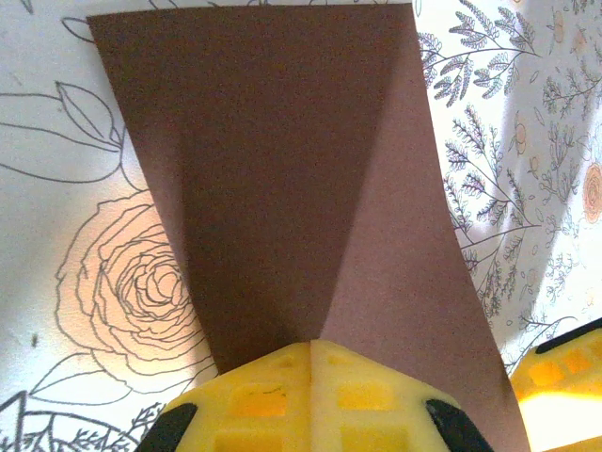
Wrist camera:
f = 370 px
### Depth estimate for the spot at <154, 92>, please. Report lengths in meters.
0.069 m

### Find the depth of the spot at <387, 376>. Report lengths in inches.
2.8 in

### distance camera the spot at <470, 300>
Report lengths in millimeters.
141 mm

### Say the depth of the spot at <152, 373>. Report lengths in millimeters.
73 mm

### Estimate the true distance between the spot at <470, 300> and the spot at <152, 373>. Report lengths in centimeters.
11.7 cm

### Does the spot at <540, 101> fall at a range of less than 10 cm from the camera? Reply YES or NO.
NO

